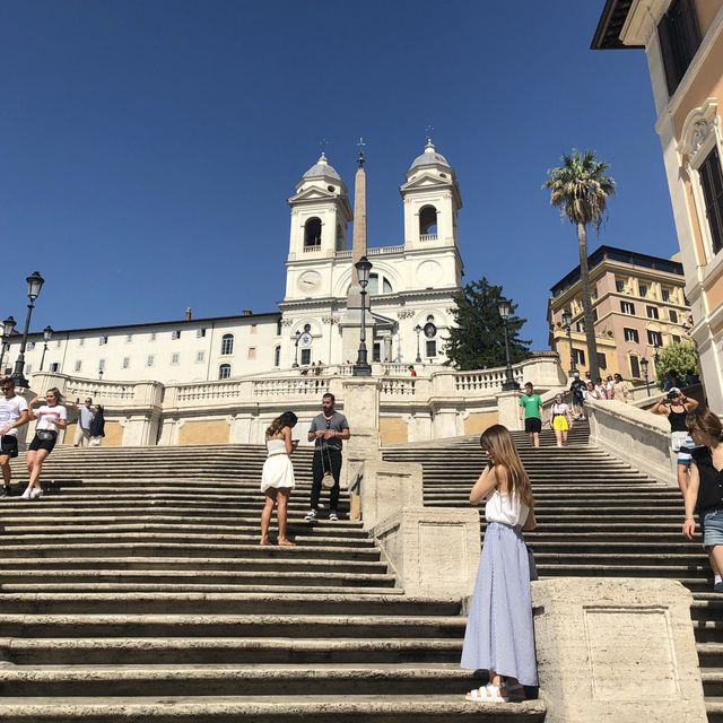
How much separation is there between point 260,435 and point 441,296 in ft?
163

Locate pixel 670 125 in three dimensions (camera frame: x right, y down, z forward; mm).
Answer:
(8522, -6497, 16781)

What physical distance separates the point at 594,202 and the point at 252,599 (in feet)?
124

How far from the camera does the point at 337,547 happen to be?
7406 millimetres

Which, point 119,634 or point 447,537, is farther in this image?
point 447,537

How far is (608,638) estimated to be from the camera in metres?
3.64

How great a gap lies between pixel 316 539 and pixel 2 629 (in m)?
3.65

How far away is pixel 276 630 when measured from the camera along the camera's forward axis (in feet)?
16.6

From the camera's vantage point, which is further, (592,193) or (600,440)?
(592,193)

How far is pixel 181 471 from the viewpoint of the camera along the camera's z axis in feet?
40.4

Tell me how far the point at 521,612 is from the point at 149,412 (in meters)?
23.3

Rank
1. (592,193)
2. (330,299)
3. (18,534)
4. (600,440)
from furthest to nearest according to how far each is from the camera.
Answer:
1. (330,299)
2. (592,193)
3. (600,440)
4. (18,534)

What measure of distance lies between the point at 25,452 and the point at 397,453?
401 inches

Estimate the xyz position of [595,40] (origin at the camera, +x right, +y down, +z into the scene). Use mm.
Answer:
(7700, -10557, 19984)

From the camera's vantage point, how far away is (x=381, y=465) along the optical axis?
830 centimetres

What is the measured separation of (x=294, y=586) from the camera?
6.09 metres

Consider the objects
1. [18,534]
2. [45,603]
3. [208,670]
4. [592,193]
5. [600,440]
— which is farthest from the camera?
[592,193]

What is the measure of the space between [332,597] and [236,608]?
88 centimetres

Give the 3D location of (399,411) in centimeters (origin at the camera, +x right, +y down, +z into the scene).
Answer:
(155, 206, 2488)

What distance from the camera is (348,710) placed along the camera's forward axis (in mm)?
3824

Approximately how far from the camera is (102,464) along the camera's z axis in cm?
1376

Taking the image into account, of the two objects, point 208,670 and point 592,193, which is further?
point 592,193

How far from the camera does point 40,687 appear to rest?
4.13 m
